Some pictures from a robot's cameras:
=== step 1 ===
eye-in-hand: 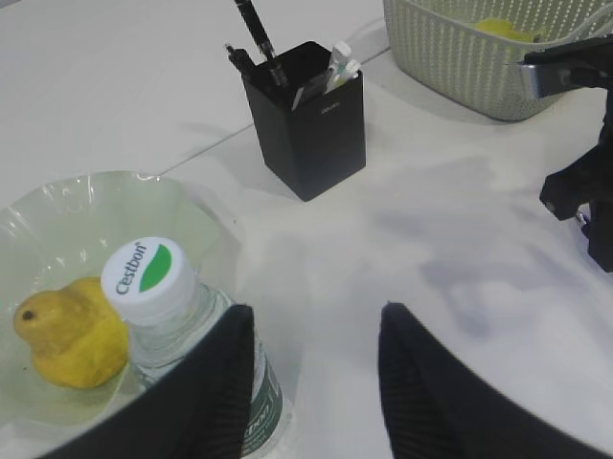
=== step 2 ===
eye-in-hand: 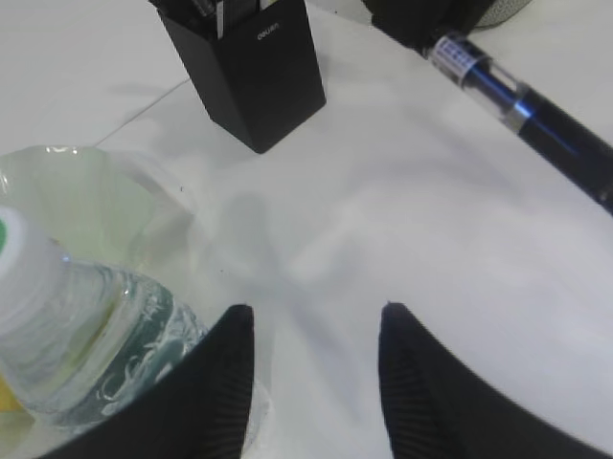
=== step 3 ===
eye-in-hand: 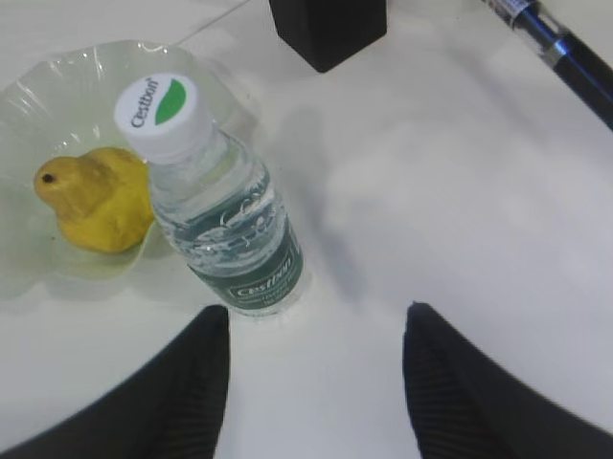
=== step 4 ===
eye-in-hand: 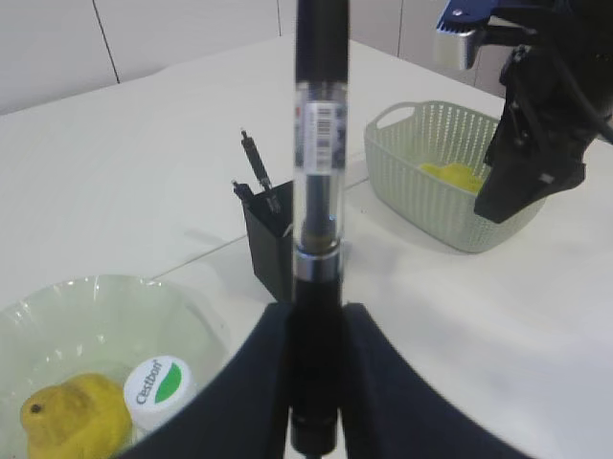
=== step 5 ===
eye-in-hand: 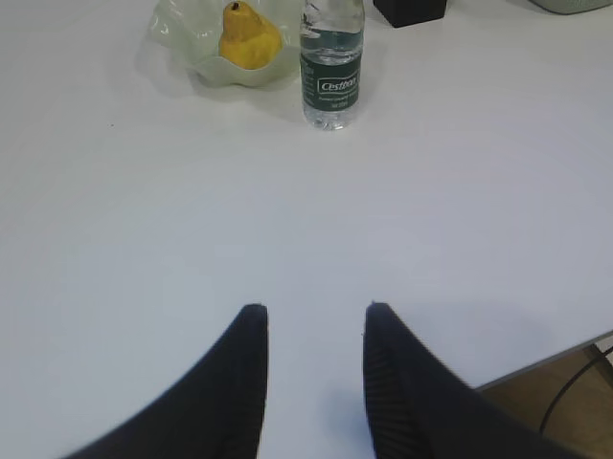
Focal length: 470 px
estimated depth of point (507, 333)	13.8 in.
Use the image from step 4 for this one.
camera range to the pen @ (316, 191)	3.9 in.
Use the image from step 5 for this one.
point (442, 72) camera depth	22.0 in.
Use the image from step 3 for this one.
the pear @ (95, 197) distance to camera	11.9 in.
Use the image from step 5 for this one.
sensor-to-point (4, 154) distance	19.4 in.
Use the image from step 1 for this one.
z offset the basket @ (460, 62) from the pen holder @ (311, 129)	2.7 in.
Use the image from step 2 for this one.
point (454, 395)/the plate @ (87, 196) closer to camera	Point (454, 395).
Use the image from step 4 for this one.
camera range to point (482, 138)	24.6 in.
